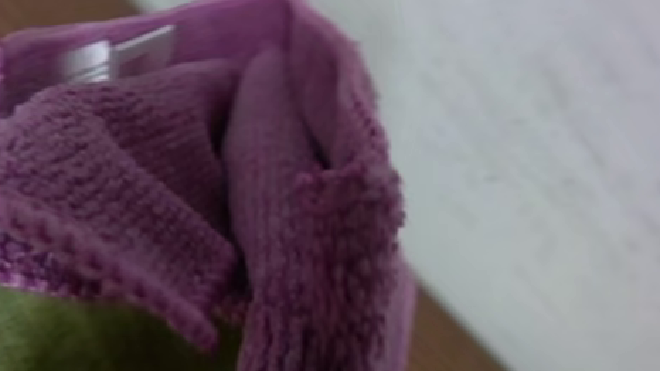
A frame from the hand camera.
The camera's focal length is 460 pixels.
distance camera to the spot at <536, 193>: 28.4cm.
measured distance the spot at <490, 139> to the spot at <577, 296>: 14.8cm.
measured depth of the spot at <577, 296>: 33.3cm.
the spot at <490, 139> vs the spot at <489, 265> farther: The spot at <489, 265>.
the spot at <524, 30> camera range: 22.1cm.
